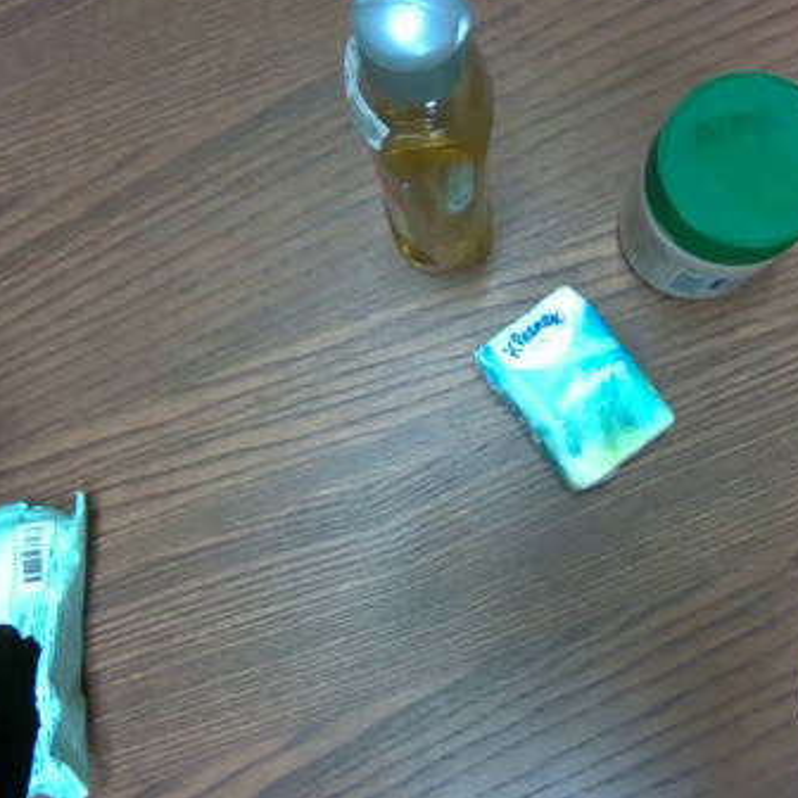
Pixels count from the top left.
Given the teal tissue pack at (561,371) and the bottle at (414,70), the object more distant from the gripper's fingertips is the teal tissue pack.
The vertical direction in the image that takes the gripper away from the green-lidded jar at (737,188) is down.
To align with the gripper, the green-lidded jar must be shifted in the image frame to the left.
